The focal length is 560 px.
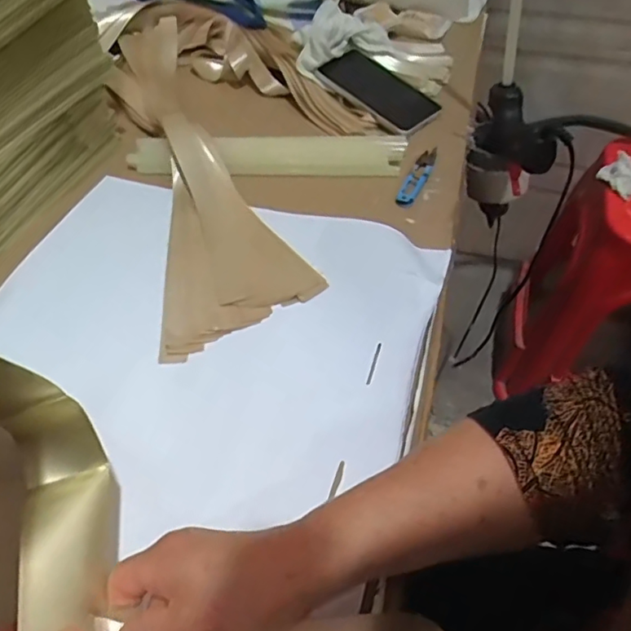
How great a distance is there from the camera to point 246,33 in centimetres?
78.0

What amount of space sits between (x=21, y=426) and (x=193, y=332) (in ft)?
0.578

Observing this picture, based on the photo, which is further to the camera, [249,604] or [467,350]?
[467,350]

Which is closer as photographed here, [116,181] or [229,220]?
[229,220]

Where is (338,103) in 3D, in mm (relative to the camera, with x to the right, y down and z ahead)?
(30, -273, 723)

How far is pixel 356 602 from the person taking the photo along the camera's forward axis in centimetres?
34.0

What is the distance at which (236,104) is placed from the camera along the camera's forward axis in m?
0.805

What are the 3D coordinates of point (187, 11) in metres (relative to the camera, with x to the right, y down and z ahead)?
(-0.183, -0.436, 0.805)

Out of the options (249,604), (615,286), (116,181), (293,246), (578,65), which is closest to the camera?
(249,604)

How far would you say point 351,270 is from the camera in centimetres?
52.9

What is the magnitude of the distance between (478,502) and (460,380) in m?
1.034

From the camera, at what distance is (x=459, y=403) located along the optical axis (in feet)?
4.115

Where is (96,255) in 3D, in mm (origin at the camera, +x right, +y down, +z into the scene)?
(-229, -63, 588)

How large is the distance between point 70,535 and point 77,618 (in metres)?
0.044

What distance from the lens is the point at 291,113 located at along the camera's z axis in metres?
0.735

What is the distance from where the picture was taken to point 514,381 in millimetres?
1246

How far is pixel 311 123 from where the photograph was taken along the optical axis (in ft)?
2.368

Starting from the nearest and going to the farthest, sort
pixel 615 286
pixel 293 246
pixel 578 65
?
pixel 293 246, pixel 615 286, pixel 578 65

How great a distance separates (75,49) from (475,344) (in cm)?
104.6

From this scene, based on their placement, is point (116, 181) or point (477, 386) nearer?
point (116, 181)

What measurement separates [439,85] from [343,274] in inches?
15.63

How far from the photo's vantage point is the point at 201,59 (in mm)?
794

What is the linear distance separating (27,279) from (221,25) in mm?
474
